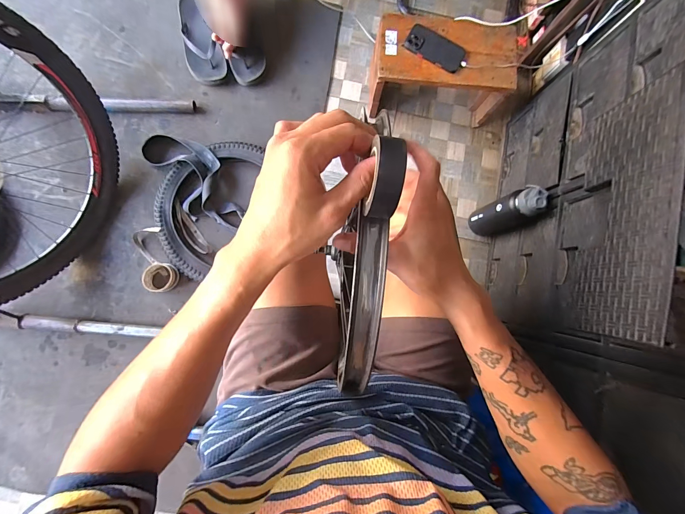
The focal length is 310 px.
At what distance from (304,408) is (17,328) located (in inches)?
41.19

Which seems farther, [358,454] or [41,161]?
[41,161]

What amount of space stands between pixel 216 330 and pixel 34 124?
1239 millimetres

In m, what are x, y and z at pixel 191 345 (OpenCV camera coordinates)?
(-0.122, 0.071, 0.246)

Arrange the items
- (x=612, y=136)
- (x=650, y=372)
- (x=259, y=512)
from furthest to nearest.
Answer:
(x=650, y=372) → (x=612, y=136) → (x=259, y=512)

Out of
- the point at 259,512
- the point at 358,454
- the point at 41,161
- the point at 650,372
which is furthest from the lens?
the point at 41,161

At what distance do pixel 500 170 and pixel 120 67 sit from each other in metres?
1.331

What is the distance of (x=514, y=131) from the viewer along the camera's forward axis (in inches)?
40.93

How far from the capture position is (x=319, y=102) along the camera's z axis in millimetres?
1049

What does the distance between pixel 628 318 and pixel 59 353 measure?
1.329 m

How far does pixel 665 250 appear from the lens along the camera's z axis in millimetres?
307

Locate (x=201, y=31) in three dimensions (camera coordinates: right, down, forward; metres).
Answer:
(-0.458, -0.731, 0.992)

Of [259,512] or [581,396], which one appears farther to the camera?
[581,396]

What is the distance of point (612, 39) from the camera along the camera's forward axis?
0.691 m

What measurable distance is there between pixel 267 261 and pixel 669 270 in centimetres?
38.5

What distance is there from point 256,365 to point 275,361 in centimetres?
2.5

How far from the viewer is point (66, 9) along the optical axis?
0.998m

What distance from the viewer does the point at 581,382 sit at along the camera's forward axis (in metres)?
0.611

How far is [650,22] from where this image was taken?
0.599m

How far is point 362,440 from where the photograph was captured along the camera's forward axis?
13.49 inches

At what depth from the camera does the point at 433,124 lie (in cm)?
107.8

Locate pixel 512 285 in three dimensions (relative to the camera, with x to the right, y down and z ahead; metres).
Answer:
(0.507, 0.086, 0.911)

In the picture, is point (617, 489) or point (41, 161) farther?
point (41, 161)
